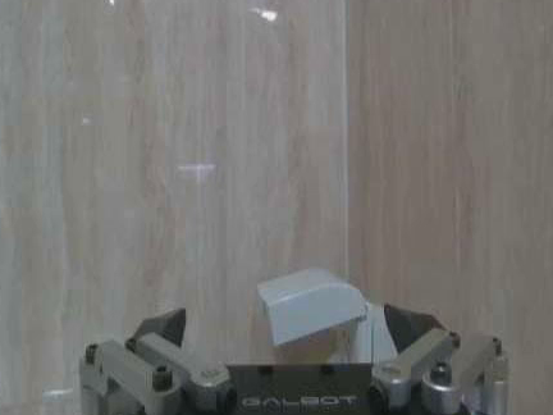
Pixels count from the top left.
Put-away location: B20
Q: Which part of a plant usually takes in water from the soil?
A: The roots.
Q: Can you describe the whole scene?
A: The view looks past a grey and black gripper towards a shiny beige wall with vertical streaks and a seam running down it. A white fixture with a rounded cover sits low in the view, between the gripper's jaws. A few small light reflections show on the wall.
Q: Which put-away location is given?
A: The put-away location is B20.
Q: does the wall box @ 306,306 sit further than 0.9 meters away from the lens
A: Nope.
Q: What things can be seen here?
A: A white holder or box with a rounded cover, a tiled wall with a wood-like or stone-like grain, and the two jaws of a gripper.
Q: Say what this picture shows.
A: A robot gripper with open jaws faces a white fixture with a rounded cover against a beige streaked wall.
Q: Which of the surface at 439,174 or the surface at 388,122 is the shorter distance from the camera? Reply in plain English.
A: Between the surface at 439,174 and the surface at 388,122, the one closer to the camera is the surface at 439,174.
